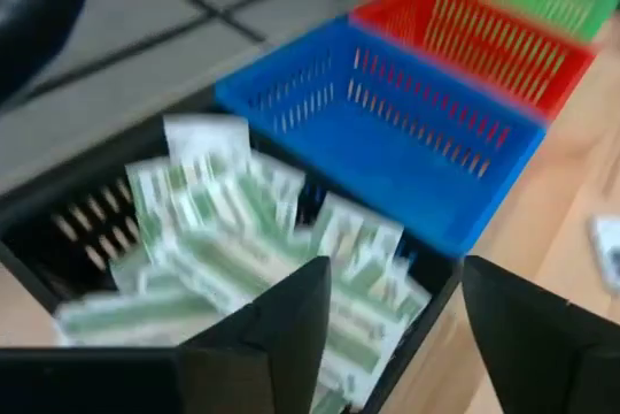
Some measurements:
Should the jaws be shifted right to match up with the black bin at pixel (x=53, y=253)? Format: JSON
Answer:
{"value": false}
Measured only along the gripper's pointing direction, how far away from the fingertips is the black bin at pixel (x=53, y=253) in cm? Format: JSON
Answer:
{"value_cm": 4.3}
